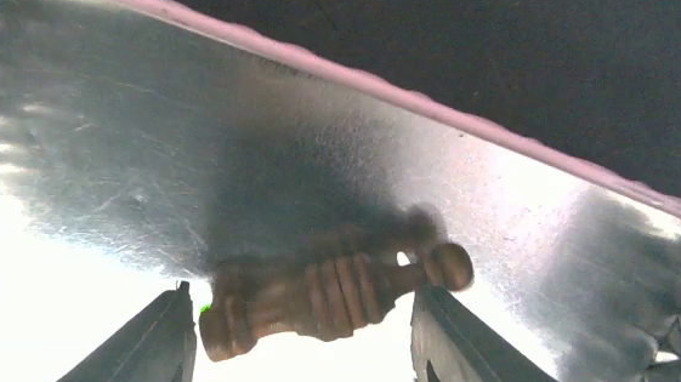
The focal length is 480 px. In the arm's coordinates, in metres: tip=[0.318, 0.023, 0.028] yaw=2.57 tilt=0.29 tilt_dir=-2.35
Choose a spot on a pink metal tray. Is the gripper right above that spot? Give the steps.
Pink metal tray: pixel (271, 56)
Where the gripper would land: (303, 312)
Gap right in the image ≈ -0.006 m
Gap up in the image ≈ 0.050 m
Image right, in the arm's axes = (cos(yaw), sin(yaw)) = (cos(2.57), sin(2.57)) = (-0.841, 0.541)
Image up, in the arm's axes = (-sin(yaw), cos(yaw)) = (-0.541, -0.841)
Move = gap right × image right + gap up × image up = -0.006 × (-0.841, 0.541) + 0.050 × (-0.541, -0.841) = (-0.022, -0.045) m
Goal = tip + move = (0.318, 0.023) + (-0.022, -0.045) = (0.296, -0.022) m
Distance to move = √((-0.022)² + (-0.045)²) = 0.050 m
Lined up (within 0.02 m)? 0.050 ≥ 0.02, so no
